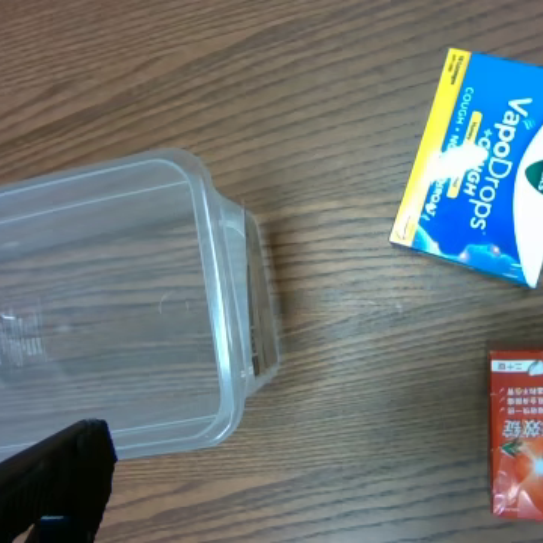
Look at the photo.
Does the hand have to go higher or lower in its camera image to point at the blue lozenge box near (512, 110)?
Up.
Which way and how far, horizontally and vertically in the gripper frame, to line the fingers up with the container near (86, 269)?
Left 0.174m; down 0.068m.
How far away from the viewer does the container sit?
0.335m.
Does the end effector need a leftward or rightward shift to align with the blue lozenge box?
Right.
